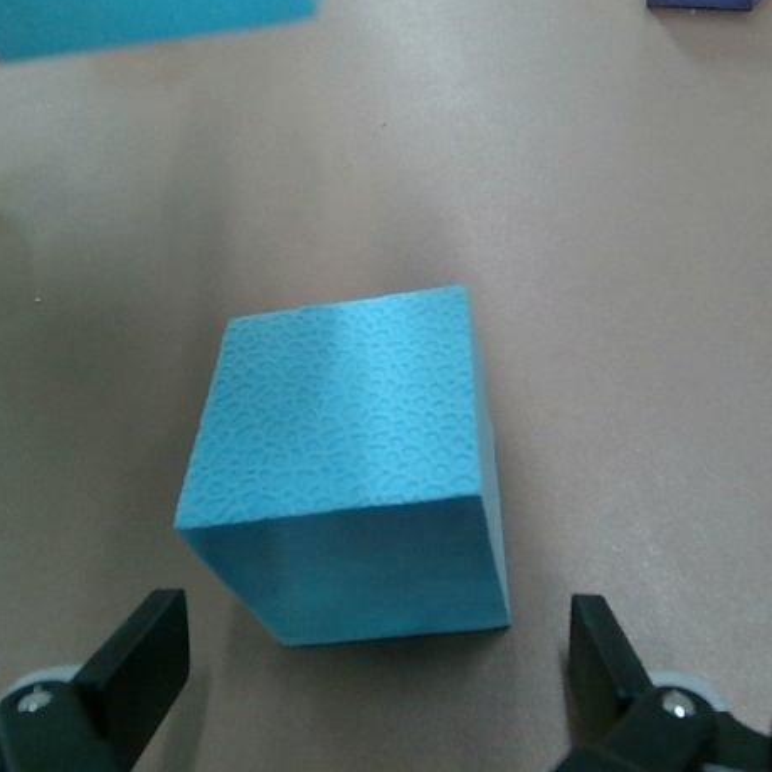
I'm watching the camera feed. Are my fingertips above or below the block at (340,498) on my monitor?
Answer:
below
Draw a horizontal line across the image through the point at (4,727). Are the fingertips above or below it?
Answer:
above
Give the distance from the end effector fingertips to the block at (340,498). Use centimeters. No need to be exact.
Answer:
5 centimeters
